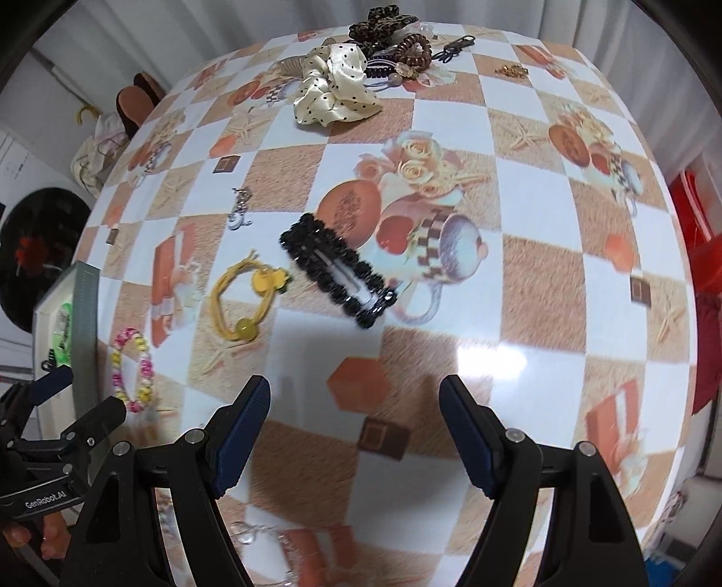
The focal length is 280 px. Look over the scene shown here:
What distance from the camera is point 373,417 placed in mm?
141

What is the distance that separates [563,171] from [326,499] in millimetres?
281

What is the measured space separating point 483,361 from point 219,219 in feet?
0.69

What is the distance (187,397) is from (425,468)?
0.532ft

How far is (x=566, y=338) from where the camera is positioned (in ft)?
0.42

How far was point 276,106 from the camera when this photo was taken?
0.22m

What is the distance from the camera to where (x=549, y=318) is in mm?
133

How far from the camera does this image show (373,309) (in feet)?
0.50

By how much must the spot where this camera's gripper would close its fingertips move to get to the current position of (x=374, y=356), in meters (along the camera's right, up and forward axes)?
(0.010, 0.010, 0.019)

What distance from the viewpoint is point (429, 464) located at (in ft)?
0.42

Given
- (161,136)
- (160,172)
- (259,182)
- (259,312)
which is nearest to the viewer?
(259,312)

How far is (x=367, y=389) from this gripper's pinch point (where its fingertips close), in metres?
0.02

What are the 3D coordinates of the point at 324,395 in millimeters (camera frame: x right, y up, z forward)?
(-16, -49, 148)

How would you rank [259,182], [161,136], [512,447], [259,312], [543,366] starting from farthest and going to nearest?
[161,136], [259,182], [259,312], [543,366], [512,447]

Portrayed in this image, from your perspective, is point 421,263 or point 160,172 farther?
point 160,172

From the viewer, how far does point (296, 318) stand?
0.531 feet

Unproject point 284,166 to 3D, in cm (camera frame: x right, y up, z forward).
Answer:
(-5.5, 11.1, 19.3)

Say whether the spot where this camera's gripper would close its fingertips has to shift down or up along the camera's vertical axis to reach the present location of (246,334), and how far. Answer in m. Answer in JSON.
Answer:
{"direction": "up", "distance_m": 0.020}

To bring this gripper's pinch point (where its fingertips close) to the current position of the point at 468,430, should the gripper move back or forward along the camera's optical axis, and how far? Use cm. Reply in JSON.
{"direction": "back", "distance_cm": 4.9}

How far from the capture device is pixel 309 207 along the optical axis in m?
0.18

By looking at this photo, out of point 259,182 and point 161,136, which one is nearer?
point 259,182

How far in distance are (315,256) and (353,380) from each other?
0.07 meters

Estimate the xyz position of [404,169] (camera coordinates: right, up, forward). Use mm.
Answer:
(35, 96, 172)

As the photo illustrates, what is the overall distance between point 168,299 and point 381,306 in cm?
16.7

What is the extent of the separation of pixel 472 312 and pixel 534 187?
0.352 ft

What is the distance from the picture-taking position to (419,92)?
191mm

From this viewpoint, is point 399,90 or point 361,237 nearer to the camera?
point 361,237
